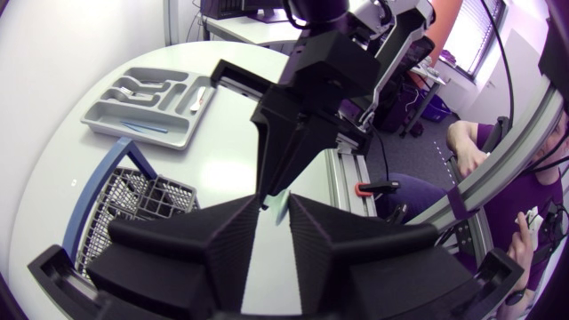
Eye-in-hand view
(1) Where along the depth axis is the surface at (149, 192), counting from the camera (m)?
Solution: 0.23
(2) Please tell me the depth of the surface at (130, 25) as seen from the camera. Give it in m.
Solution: 0.67
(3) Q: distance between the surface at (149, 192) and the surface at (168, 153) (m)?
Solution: 0.20
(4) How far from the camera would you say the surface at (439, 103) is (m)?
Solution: 2.27
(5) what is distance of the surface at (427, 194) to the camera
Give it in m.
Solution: 0.58
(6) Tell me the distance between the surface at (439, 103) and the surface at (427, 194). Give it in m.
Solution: 2.68
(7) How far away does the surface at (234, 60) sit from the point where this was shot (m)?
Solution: 0.74
